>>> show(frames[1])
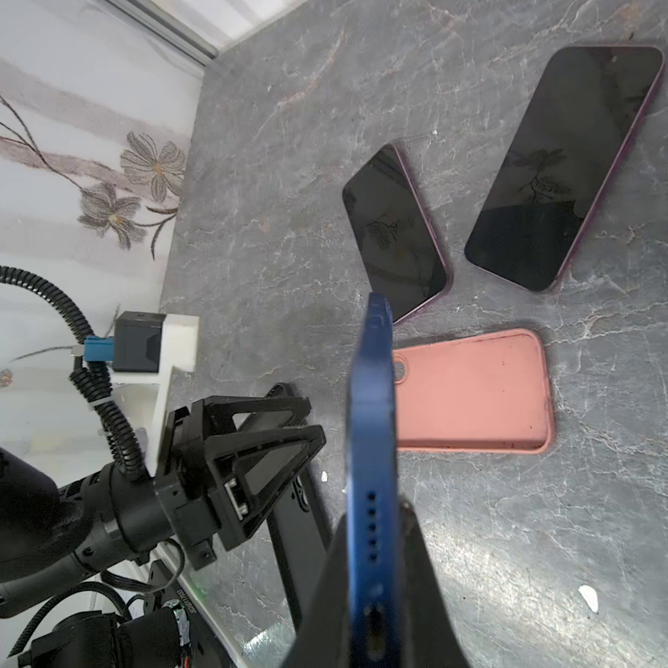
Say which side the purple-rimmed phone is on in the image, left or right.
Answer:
right
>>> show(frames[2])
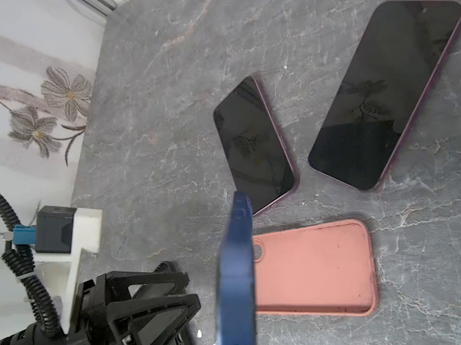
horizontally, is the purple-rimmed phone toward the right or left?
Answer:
right
